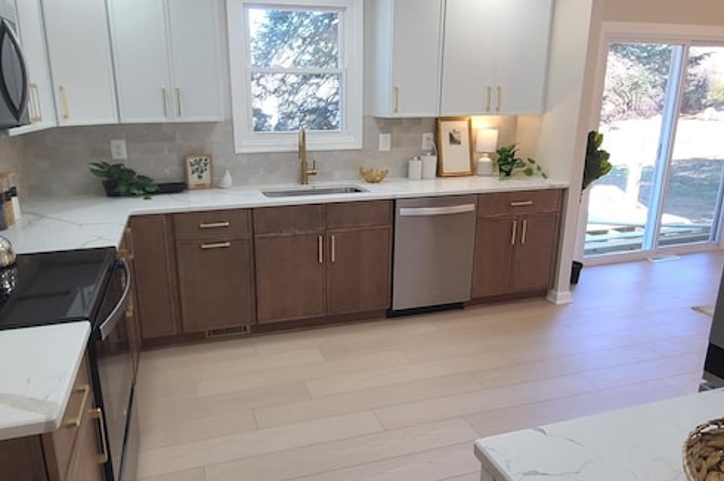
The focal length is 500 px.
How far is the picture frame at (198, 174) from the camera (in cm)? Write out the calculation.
Edge pixels: (198, 154), (198, 189)
Real size ~ 23.5 cm
Apparent size = 189 - 154 = 35 px
Depth = focal length * real size / apparent size = 500 * 23.5 / 35 = 335.7 cm
